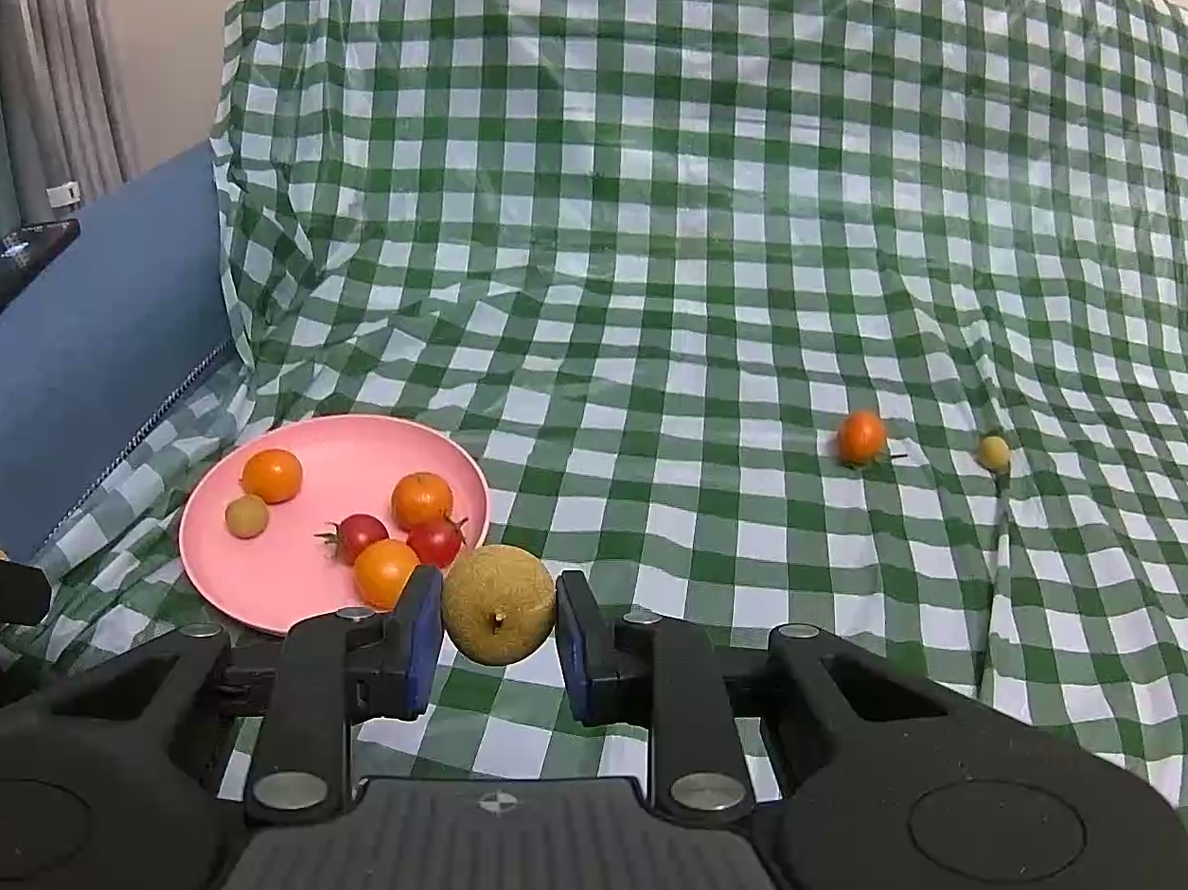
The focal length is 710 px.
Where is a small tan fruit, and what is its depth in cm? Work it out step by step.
Position in the image: (500, 590)
Edge pixels: (498, 545), (498, 665)
Span in pixels = 665 - 545 = 120 px
Real span: about 2.4 cm
Depth = focal length * real span / span in pixels = 710 * 2.4 / 120 = 14.2 cm
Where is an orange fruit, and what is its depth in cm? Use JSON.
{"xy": [274, 475], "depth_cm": 45.5}
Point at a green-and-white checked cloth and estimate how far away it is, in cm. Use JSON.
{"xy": [611, 185], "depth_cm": 70.6}
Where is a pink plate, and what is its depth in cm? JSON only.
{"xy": [279, 578], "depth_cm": 40.7}
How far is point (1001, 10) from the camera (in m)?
0.553
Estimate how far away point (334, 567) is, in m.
0.416
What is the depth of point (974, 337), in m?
0.572
